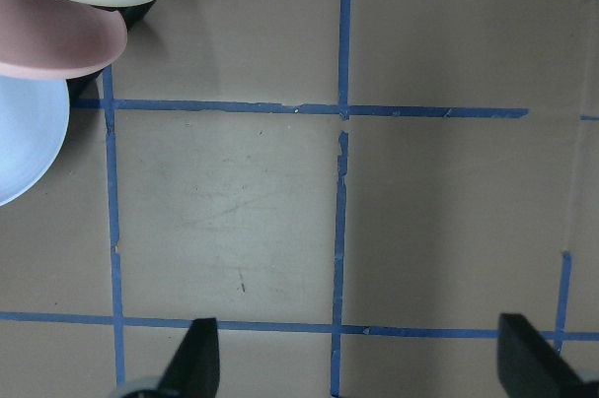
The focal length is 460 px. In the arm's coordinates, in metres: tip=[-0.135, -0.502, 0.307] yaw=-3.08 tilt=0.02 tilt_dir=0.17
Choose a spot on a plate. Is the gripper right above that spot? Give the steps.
Plate: pixel (34, 104)
Where the gripper would land: (337, 183)
Offset right in the picture ≈ -0.298 m
Offset up in the picture ≈ 0.089 m
Picture right, in the arm's axes = (cos(yaw), sin(yaw)) = (cos(-3.08), sin(-3.08)) = (-0.998, -0.062)
Picture up, in the arm's axes = (-sin(yaw), cos(yaw)) = (0.062, -0.998)
Move = offset right × picture right + offset up × picture up = -0.298 × (-0.998, -0.062) + 0.089 × (0.062, -0.998) = (0.303, -0.070) m
Goal = tip + move = (-0.135, -0.502) + (0.303, -0.070) = (0.168, -0.572) m
Distance to move = √(0.303² + (-0.070)²) = 0.311 m
Lined up (within 0.02 m)? 0.311 ≥ 0.02, so no
